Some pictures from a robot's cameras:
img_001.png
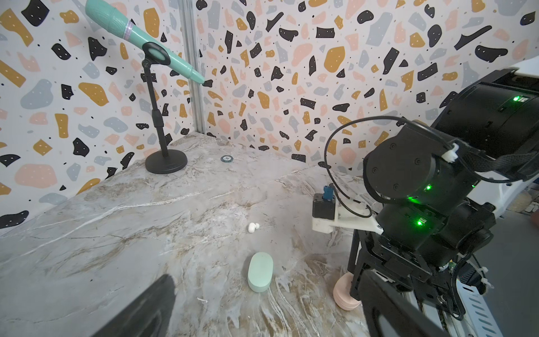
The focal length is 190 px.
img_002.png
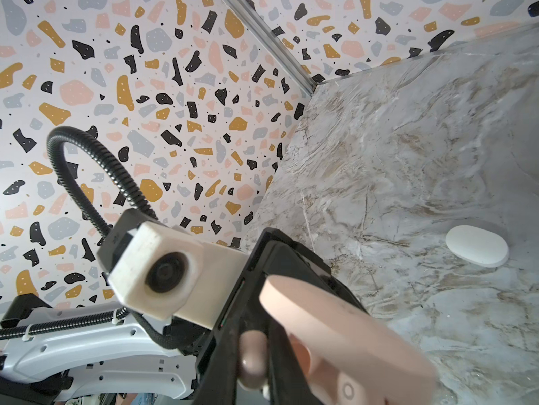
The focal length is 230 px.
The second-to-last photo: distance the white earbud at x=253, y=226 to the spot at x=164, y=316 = 323 mm
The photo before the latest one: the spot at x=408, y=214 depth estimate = 227 mm
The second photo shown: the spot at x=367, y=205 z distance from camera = 464 mm
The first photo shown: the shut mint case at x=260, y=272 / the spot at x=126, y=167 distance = 523 mm
